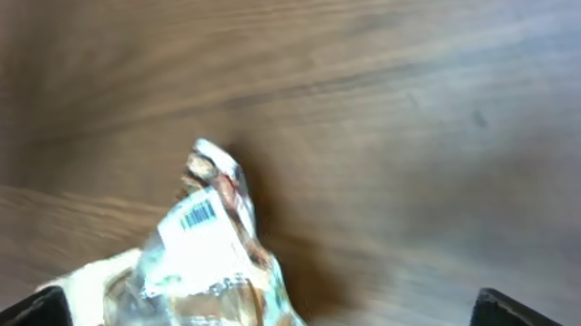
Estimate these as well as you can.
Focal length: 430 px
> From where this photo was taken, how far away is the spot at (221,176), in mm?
Roughly 243 mm from the viewpoint.
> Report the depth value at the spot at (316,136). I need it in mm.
It's roughly 248 mm from the lens.
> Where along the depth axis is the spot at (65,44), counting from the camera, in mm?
Its depth is about 342 mm.
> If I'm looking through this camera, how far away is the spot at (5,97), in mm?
Its depth is about 392 mm.
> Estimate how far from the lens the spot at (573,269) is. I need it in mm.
I'd say 198 mm.
